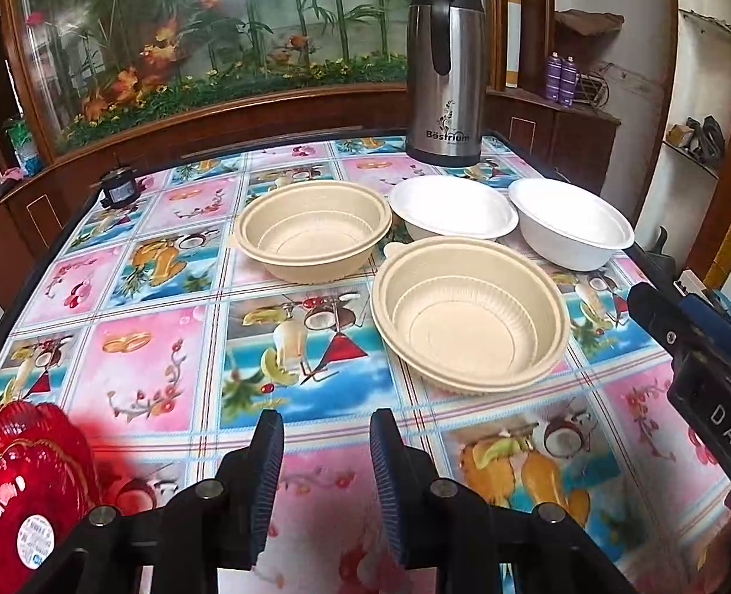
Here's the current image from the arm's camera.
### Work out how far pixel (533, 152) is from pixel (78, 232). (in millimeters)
It comes to 1538 mm.

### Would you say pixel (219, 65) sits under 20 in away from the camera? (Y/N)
N.

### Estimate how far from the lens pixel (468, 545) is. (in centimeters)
It's 5.8 cm away.

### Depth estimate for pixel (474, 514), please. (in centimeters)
Roughly 6.7 cm from the viewpoint.

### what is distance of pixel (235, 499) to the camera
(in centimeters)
Approximately 7.2 cm.

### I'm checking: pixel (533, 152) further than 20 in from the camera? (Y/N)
Y.

